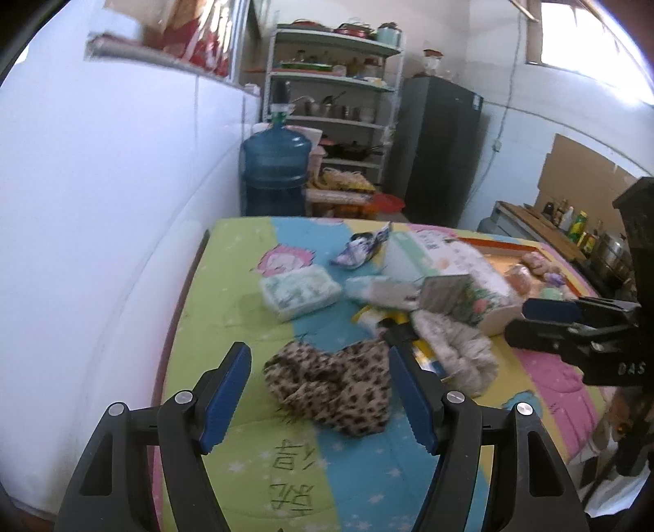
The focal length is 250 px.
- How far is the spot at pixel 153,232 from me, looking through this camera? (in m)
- ~0.211 metres
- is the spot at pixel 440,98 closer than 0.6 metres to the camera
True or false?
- False
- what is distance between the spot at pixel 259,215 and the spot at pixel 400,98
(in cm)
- ~186.6 centimetres
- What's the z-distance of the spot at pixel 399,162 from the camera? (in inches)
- ~77.1 inches
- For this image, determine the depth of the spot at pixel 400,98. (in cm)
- ~177.2 centimetres
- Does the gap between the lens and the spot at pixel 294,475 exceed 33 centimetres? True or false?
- False
